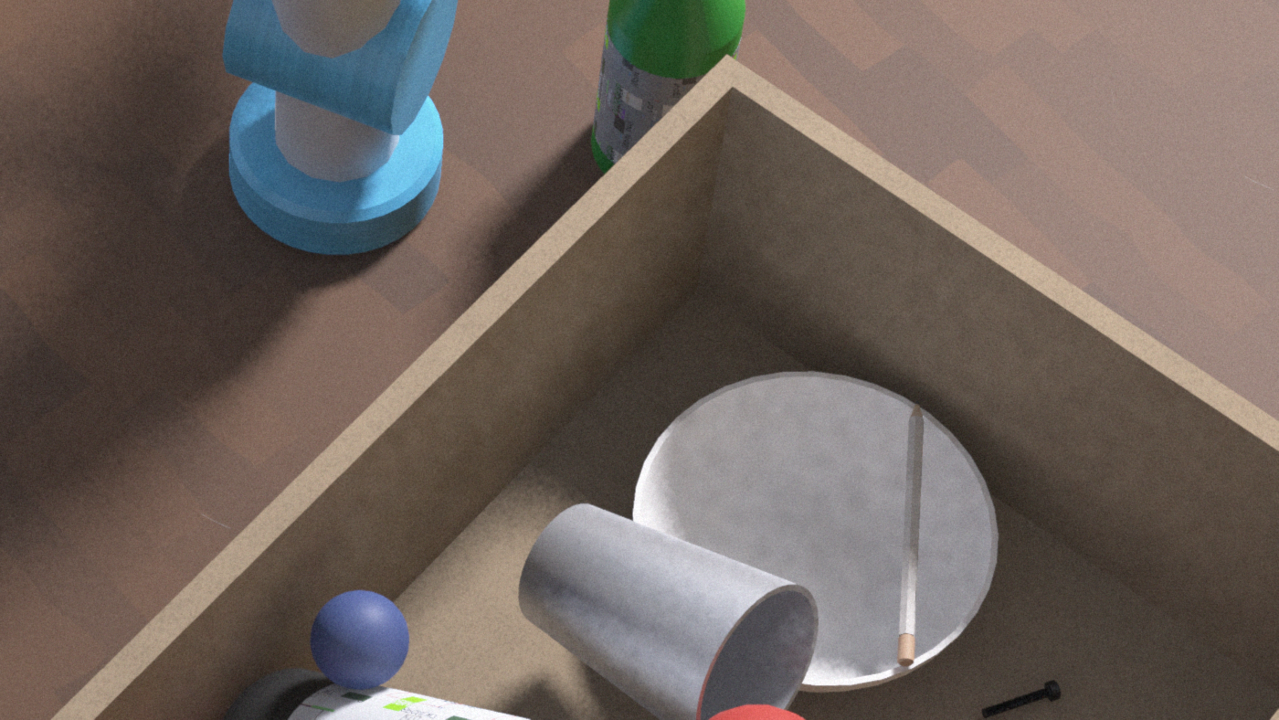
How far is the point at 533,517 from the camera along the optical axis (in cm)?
193.5

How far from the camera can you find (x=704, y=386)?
198.5 cm

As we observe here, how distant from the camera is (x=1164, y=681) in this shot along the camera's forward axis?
1.916m

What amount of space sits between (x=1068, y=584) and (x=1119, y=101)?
297 millimetres

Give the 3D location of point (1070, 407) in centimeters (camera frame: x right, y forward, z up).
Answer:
(19.8, 187.3, -2.2)

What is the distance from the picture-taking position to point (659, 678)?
1774 mm

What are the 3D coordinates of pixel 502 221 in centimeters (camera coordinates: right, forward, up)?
(-6.9, 203.3, 6.9)

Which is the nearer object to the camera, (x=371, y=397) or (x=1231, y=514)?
(x=1231, y=514)

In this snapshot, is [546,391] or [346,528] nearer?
[346,528]

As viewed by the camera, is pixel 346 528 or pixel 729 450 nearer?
pixel 346 528

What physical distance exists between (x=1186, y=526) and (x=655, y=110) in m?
0.335

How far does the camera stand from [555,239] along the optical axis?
5.975 feet

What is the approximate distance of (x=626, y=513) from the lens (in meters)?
1.941

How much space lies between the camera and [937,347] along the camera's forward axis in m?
1.911

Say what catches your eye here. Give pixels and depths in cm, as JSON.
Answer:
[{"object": "ball", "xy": [359, 640], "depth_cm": 174.0}, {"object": "bowl", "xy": [829, 512], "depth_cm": 194.7}]

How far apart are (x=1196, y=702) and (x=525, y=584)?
330 millimetres

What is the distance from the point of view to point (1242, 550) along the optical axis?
186.0 cm

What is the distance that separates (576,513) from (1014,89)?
41.3 centimetres
